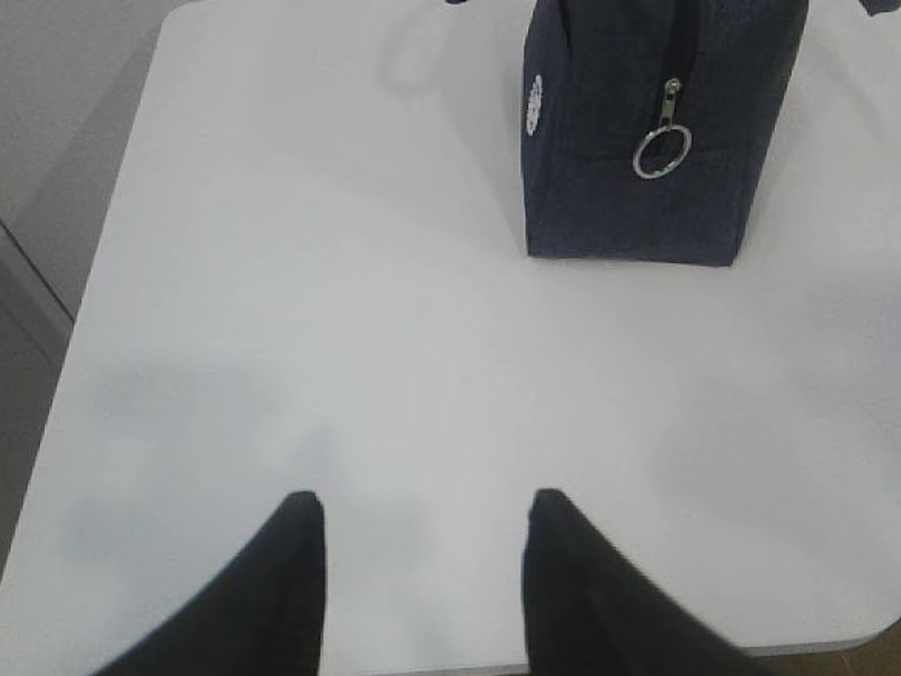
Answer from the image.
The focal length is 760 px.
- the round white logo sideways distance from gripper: 70 mm to the right
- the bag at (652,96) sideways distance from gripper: 113 mm to the right
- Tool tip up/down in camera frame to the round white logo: up
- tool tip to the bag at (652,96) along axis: 287 mm
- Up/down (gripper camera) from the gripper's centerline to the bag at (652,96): up
